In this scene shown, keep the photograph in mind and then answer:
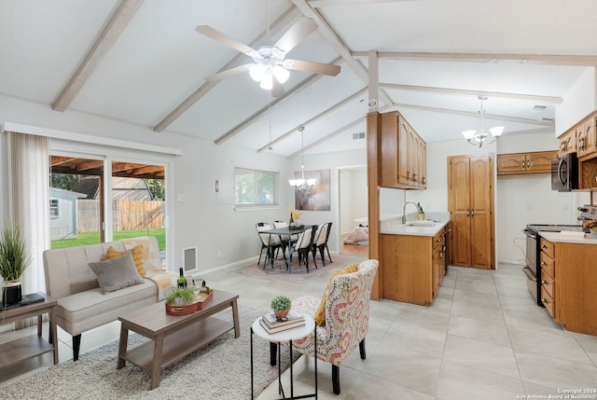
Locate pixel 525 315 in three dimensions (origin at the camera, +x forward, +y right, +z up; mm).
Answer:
(3201, 2538, -1293)

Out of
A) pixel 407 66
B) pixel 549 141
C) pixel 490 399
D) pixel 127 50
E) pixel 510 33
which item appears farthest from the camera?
pixel 549 141

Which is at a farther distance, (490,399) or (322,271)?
(322,271)

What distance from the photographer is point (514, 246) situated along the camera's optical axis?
560 cm

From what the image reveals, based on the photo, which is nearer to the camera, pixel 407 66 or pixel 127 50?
pixel 127 50

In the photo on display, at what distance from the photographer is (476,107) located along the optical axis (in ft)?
15.4

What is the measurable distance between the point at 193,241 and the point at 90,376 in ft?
9.97

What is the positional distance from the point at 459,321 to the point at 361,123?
437 centimetres

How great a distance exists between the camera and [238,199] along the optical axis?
635cm

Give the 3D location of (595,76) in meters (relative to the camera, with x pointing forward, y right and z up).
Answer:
(2.69, 2.79, 1.16)

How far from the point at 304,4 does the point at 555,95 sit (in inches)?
130

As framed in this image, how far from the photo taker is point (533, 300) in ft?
11.8

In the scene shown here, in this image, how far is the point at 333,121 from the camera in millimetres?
6125

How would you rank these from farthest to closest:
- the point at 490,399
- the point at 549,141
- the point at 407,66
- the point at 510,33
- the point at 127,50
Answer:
the point at 549,141, the point at 407,66, the point at 127,50, the point at 510,33, the point at 490,399

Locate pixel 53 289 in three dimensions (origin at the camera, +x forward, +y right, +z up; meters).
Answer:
(2.79, -2.39, -0.87)

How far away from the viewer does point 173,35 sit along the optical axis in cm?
299

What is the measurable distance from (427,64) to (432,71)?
0.19 meters

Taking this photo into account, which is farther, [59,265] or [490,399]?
[59,265]

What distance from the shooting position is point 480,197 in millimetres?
5320

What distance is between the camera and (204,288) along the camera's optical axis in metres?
2.76

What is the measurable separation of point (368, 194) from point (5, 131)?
424 cm

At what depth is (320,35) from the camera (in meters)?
3.48

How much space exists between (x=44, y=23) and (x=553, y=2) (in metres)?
4.07
